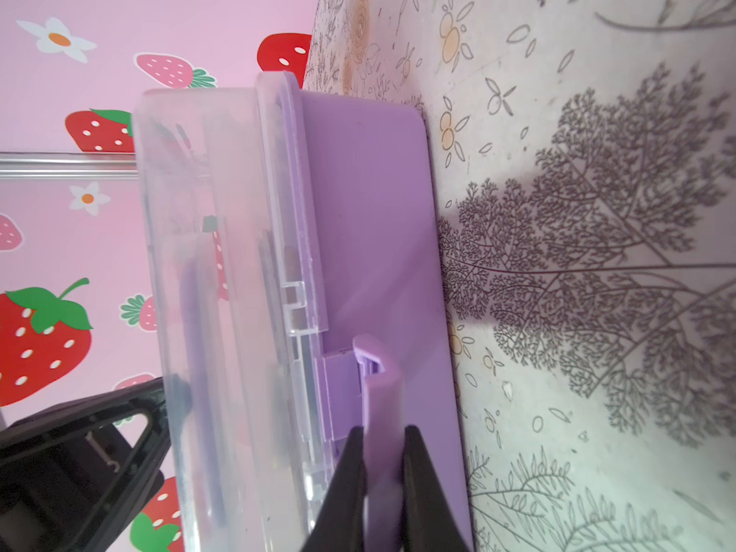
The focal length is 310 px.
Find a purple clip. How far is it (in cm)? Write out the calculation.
Location: (383, 418)
Opposite edges: (363, 444), (404, 441)
Apparent span = sqrt((404 - 363)**2 + (444 - 441)**2) = 41 px
Physical span ~ 1.0 cm
Distance from the camera = focal length * physical span / apparent span = 310 * 1.0 / 41 = 7.6 cm
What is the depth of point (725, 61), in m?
0.06
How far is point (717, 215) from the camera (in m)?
0.07
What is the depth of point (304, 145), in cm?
12.9
